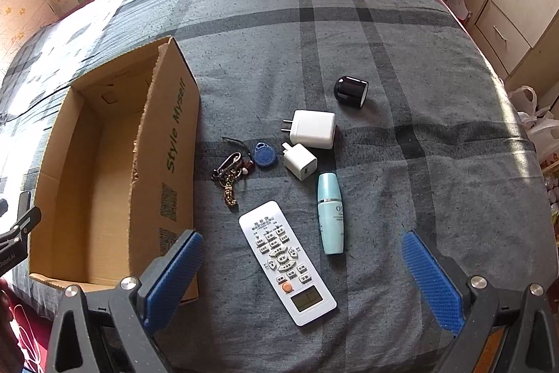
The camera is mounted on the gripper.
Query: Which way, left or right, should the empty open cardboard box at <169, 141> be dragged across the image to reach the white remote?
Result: Right
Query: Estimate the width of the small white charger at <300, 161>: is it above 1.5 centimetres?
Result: Yes
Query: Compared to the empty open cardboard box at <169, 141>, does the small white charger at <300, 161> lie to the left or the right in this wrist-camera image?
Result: Right
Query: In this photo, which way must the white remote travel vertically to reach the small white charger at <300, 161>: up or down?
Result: Up
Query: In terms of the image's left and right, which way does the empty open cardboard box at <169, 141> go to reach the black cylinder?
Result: Right
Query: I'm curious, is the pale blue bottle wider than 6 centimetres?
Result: No
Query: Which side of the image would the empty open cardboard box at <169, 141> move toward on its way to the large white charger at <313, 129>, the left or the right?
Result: Right
